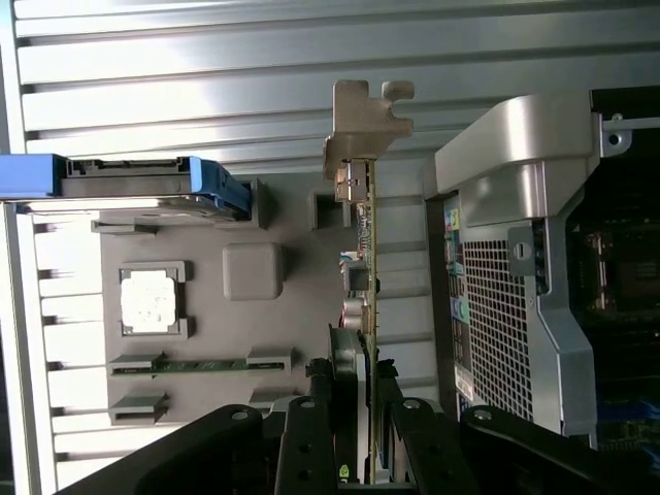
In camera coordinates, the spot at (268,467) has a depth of 9.4 centimetres.
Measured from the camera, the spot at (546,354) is 19.4 centimetres away.
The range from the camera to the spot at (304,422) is 9.3 centimetres.
